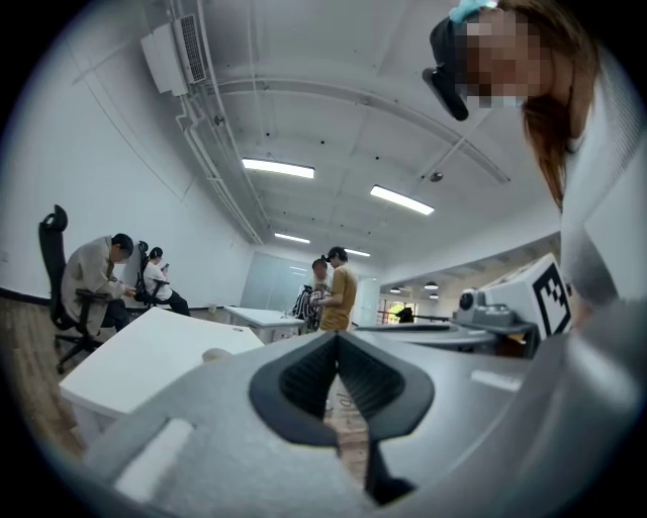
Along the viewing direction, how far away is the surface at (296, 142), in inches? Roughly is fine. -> The surface at (296, 142) lies at roughly 91 inches from the camera.
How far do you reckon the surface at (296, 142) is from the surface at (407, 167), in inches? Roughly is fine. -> The segment joining the surface at (296, 142) and the surface at (407, 167) has a length of 81 inches.
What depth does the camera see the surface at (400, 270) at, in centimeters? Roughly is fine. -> The camera is separated from the surface at (400, 270) by 481 centimeters.
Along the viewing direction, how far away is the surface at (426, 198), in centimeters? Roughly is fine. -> The range from the camera to the surface at (426, 198) is 297 centimeters.
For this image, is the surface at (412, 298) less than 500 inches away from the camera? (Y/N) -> Y.
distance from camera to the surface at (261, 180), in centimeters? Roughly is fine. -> From the viewpoint of this photo, the surface at (261, 180) is 345 centimeters away.
